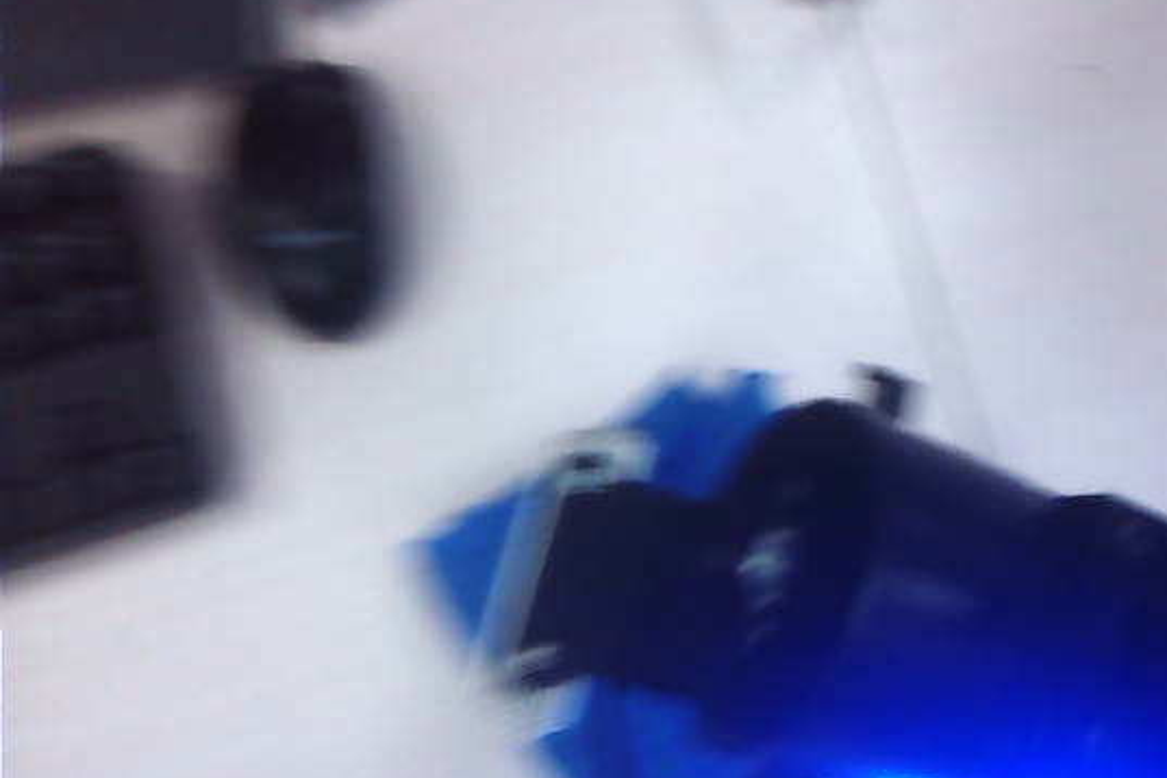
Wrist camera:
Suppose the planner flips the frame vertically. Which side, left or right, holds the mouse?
left
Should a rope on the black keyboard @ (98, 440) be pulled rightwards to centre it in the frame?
yes
